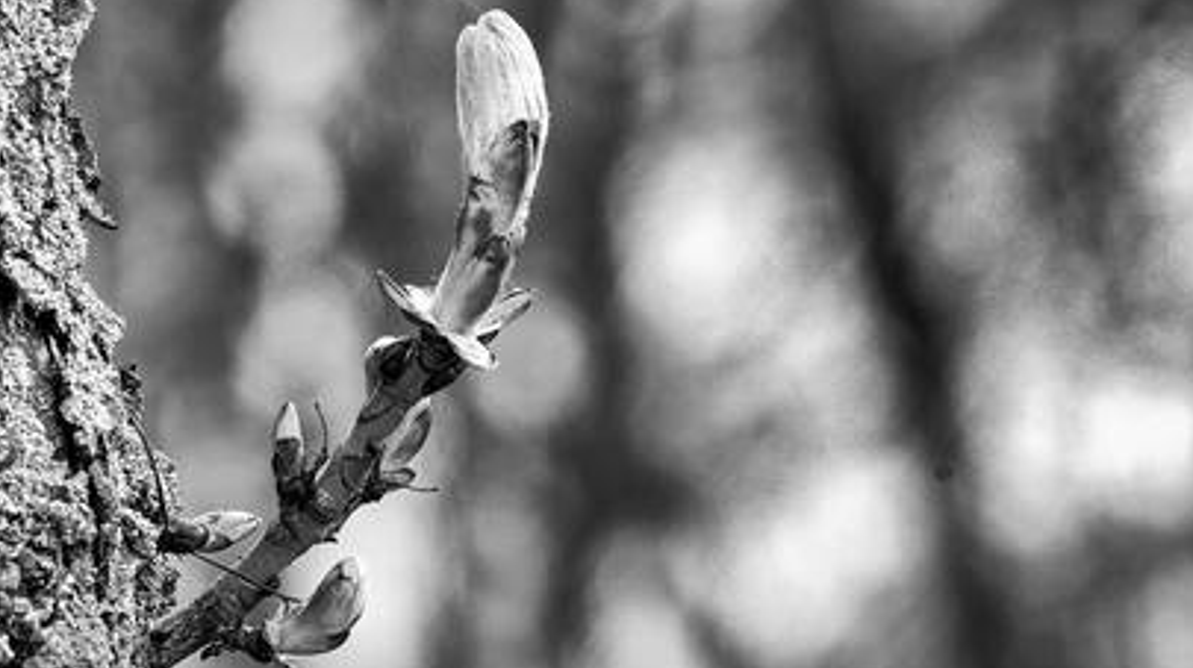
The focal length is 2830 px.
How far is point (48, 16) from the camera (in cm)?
47.0
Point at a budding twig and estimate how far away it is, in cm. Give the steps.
Position in the image: (393, 378)
Endpoints: (245, 654), (540, 66)
Size in the image = √((540 − 245)² + (654 − 66)²) = 658 px
True size ≈ 10.5 cm
Depth = focal length × true size / size in the image = 2830 × 10.5 / 658 = 45.2 cm
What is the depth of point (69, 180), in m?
0.470
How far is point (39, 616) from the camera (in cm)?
45.5
